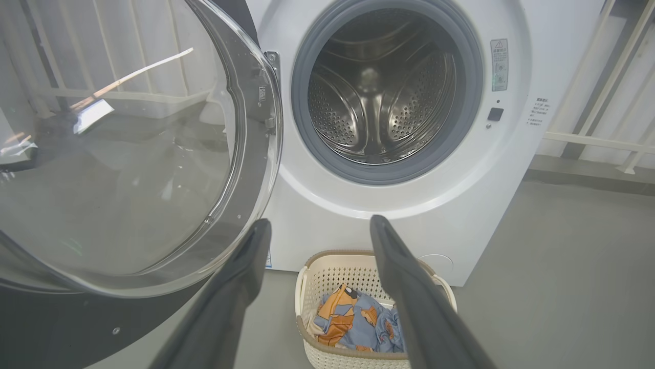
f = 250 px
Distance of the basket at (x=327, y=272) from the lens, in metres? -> 0.571
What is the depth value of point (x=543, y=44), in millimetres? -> 361
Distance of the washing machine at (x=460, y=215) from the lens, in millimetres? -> 518
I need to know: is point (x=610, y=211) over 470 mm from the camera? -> yes
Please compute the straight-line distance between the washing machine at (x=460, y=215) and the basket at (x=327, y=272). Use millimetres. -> 309
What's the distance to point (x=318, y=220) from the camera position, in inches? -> 21.5
